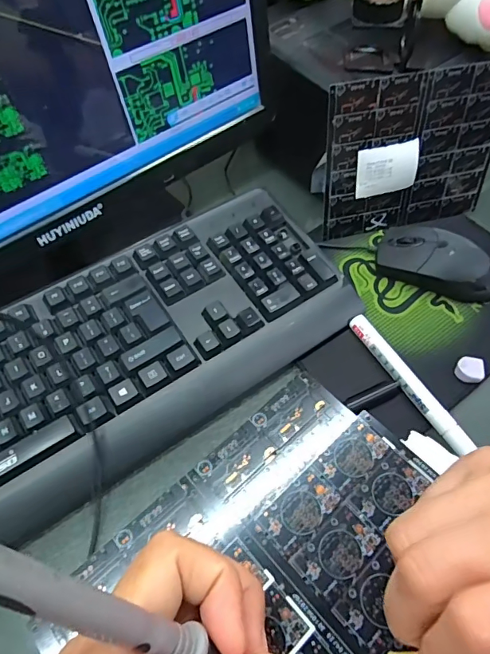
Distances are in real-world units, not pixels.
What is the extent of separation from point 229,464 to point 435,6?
16.43 inches

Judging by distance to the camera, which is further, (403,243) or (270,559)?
(403,243)

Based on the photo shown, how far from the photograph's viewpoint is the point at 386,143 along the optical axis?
38.6 cm

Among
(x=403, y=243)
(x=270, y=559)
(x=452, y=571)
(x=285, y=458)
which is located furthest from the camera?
(x=403, y=243)

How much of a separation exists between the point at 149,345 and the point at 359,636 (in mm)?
233

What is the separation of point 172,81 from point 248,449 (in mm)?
284

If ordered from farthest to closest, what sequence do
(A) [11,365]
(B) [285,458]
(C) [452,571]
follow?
(A) [11,365]
(B) [285,458]
(C) [452,571]

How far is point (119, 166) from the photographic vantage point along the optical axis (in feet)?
1.177

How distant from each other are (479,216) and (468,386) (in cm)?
55.0

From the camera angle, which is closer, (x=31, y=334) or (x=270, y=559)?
(x=270, y=559)

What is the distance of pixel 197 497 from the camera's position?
0.719ft

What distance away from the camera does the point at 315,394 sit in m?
0.244

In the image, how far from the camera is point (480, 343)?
0.373 meters

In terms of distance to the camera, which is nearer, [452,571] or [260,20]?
[452,571]

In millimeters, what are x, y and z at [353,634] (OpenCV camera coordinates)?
(44, 125, 182)

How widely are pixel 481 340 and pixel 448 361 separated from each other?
3.9 cm

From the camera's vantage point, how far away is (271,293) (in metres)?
0.372

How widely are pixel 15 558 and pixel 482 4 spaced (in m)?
0.476

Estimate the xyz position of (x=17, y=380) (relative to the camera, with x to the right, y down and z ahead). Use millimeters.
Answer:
(-163, 39, 330)

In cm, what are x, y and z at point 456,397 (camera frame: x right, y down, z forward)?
(16.7, 5.6, 34.9)

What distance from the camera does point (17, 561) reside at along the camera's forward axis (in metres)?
0.103

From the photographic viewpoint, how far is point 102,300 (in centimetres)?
36.1

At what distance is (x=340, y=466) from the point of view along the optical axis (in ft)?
0.720
